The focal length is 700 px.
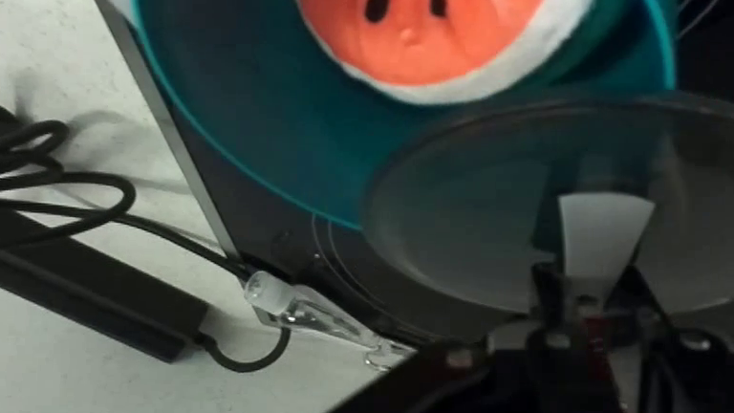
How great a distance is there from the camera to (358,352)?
496mm

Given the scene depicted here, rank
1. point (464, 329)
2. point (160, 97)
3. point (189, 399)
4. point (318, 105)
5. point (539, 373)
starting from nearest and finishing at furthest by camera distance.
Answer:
point (539, 373) < point (318, 105) < point (160, 97) < point (464, 329) < point (189, 399)

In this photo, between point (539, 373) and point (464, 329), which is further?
point (464, 329)

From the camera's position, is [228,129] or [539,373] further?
[228,129]

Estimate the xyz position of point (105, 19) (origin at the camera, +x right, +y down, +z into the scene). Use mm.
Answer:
(-98, -71, 283)

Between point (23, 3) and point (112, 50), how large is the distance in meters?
0.04

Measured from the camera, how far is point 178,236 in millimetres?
425

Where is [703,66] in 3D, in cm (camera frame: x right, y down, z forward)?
(10.9, -4.6, 21.7)

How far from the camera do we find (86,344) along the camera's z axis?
55.6 centimetres

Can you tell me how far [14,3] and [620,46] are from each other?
0.25m

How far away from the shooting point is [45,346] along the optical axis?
1.836 ft

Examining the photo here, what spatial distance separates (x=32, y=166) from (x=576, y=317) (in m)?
0.31

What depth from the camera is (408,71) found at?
174 mm

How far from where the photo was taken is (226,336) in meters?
0.52

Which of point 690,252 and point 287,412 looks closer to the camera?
point 690,252

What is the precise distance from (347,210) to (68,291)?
343 millimetres

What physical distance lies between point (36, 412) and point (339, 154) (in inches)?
17.08

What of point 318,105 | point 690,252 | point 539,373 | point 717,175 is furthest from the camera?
point 318,105

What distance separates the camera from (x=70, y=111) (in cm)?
35.2

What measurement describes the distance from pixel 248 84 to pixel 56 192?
27.5cm

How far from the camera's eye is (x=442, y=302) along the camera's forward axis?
0.40 meters

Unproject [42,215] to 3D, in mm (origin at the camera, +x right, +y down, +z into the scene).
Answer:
(-190, 6, 443)

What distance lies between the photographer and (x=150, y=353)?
504 mm
